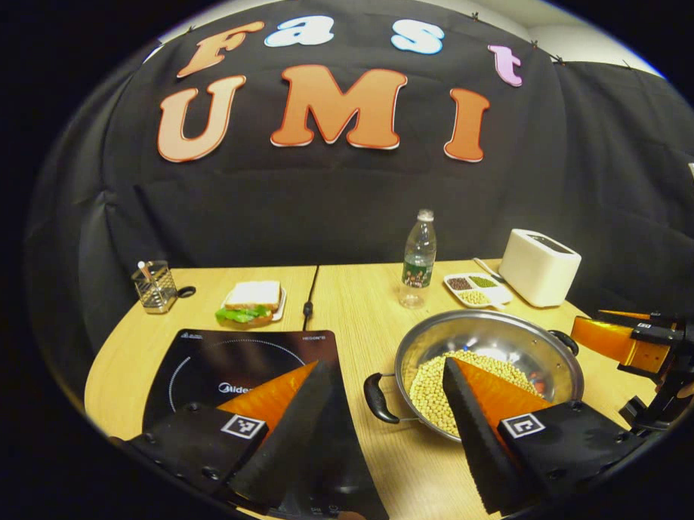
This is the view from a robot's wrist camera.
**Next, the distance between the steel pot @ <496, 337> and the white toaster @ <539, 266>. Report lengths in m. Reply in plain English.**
Close to 0.287 meters.

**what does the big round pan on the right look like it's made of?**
shiny metal, probably stainless steel

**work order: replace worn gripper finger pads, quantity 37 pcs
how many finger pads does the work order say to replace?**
the work order says to replace 37 pcs.

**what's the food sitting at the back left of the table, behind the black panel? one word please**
sandwich

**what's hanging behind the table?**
there's a black curtain behind the table with big colorful letters on it.

